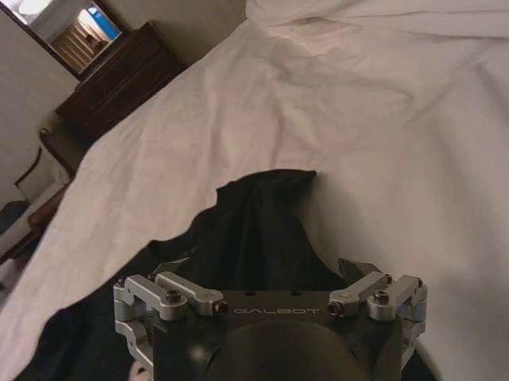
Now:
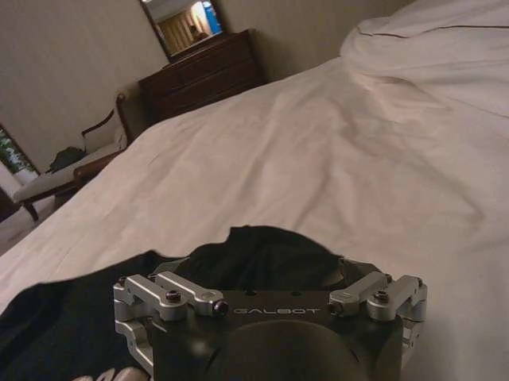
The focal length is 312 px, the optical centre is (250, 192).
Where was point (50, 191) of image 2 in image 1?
[5, 255]
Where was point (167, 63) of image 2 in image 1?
[77, 82]
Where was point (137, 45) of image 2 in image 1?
[38, 74]
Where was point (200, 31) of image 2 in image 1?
[97, 40]
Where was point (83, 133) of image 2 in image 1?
[17, 183]
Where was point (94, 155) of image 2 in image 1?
[39, 200]
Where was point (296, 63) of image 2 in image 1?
[206, 41]
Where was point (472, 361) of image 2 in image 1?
[438, 190]
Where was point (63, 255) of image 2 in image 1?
[65, 285]
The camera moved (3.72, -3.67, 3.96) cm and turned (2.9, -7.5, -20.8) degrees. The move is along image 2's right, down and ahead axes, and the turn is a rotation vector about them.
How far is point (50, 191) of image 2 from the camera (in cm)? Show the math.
Same point in image 1: (5, 255)
Lens distortion: small
Without the rotation = (5, 255) rotated by (-2.9, 7.5, 20.8) degrees = (55, 188)
Shift in x = 55 − 50 = 5 px, too small to triangulate
Estimated depth ≈ 322.5 cm
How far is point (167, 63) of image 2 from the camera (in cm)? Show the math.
Same point in image 1: (77, 82)
Lens distortion: small
Without the rotation = (77, 82) rotated by (-2.9, 7.5, 20.8) degrees = (172, 61)
Shift in x = 172 − 167 = 5 px, too small to triangulate
Estimated depth ≈ 317.2 cm
